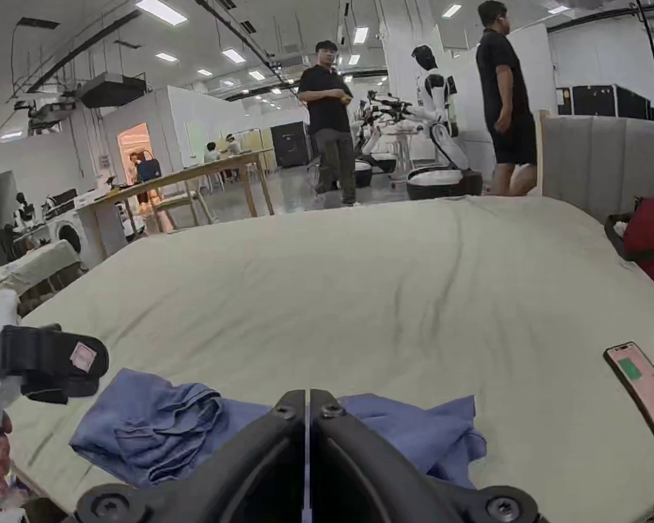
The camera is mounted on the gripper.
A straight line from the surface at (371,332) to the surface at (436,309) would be 12 cm long.
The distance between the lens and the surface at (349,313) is 46 cm.
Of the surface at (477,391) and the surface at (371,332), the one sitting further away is the surface at (371,332).
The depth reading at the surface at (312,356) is 37 cm.
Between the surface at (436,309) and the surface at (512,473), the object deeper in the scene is the surface at (436,309).
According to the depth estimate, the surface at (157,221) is 295 cm from the camera.
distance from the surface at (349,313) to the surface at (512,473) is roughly 33 cm
